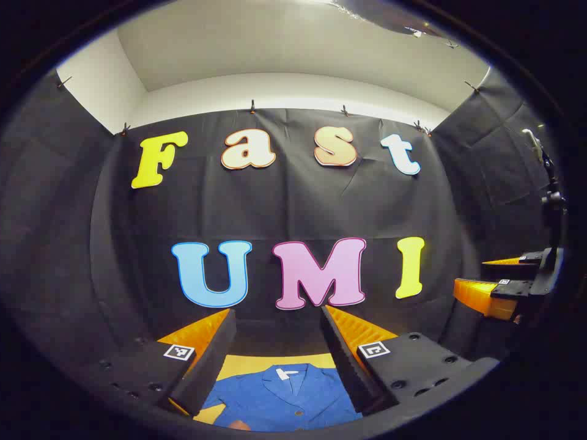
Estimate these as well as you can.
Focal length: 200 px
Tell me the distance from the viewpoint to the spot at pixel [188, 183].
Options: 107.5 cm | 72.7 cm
72.7 cm
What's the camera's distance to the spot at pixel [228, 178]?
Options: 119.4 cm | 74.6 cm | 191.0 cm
74.6 cm
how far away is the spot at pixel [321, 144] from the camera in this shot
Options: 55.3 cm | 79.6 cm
79.6 cm
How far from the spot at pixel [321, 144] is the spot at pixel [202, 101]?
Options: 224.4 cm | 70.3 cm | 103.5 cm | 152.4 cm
70.3 cm
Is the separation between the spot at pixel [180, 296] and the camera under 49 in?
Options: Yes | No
Yes
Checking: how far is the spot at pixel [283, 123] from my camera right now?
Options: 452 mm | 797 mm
797 mm
